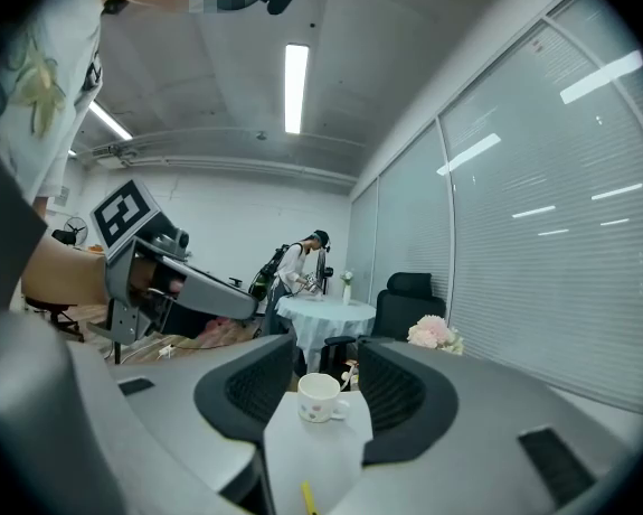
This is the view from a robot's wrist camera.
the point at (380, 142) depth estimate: 1.977 meters.
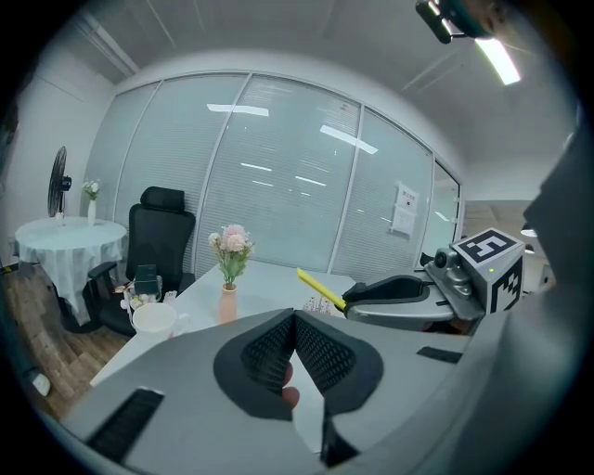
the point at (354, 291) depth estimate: 0.160 meters.
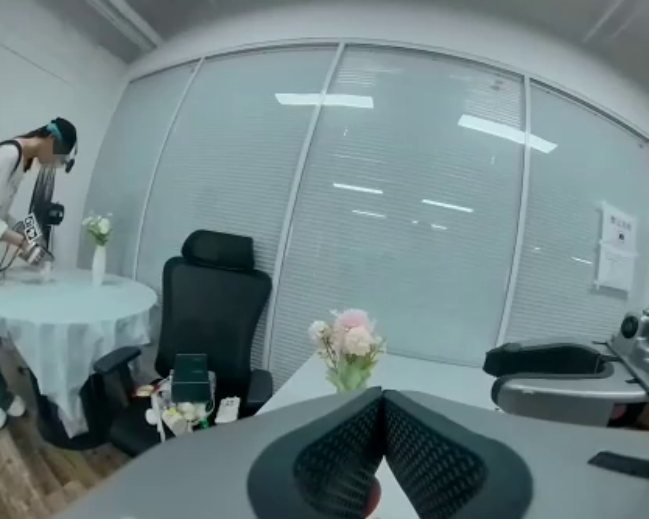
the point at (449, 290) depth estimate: 0.942 meters.
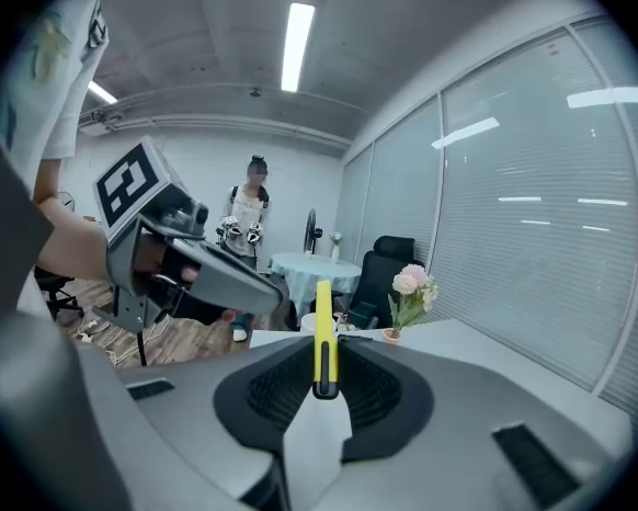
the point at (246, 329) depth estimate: 1.544 meters.
